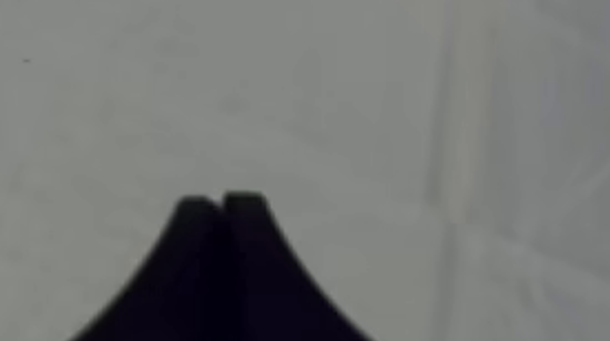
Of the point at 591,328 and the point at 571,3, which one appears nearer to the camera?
the point at 591,328

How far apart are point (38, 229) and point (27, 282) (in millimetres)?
22

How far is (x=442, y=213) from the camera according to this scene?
0.35 m

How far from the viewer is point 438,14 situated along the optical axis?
1.424 feet

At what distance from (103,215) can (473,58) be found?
0.21 metres

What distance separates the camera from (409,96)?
1.276ft

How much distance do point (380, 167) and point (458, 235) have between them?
43mm

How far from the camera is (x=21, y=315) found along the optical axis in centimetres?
26.7

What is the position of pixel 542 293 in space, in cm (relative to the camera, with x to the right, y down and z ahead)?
(9.7, 5.2, 34.3)

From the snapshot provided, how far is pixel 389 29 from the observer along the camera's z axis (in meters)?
0.41

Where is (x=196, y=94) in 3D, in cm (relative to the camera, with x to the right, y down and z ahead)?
(-4.4, -3.1, 34.7)

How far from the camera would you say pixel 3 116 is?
1.023ft

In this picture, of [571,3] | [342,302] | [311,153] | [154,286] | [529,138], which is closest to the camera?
[154,286]

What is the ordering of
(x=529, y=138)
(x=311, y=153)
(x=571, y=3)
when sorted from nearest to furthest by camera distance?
1. (x=311, y=153)
2. (x=529, y=138)
3. (x=571, y=3)

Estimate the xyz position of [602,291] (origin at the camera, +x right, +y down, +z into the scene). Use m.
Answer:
(0.128, 0.054, 0.355)

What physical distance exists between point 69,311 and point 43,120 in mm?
82

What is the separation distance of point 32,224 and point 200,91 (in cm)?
9.4

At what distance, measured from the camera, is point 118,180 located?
31.1 cm

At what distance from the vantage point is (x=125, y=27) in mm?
358

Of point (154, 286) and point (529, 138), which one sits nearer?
point (154, 286)

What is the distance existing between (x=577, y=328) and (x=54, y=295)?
20.5cm

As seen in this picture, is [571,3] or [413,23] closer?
[413,23]

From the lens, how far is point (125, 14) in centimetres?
36.3
